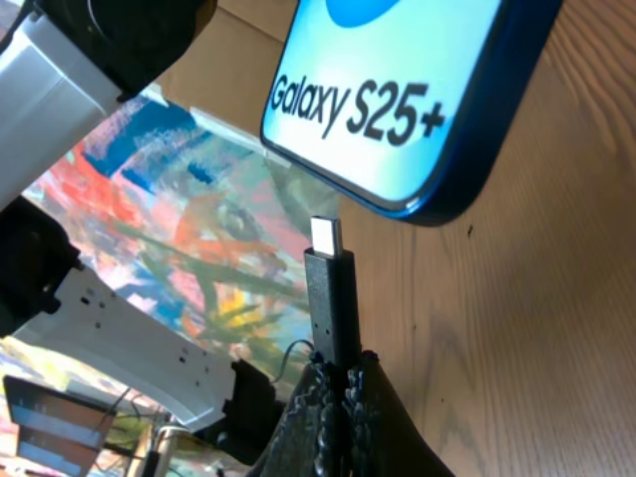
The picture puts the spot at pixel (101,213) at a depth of 111 centimeters.
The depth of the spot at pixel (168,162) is 98 centimeters.
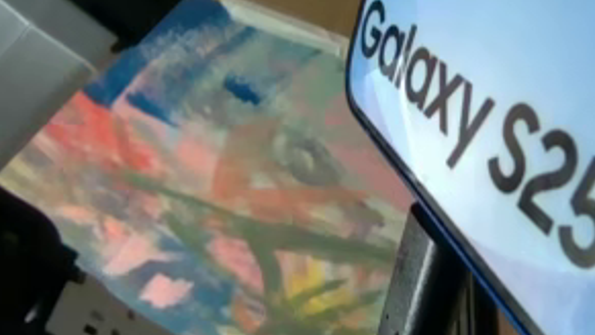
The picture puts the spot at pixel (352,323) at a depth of 144 centimeters.
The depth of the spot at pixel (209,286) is 141 centimeters.
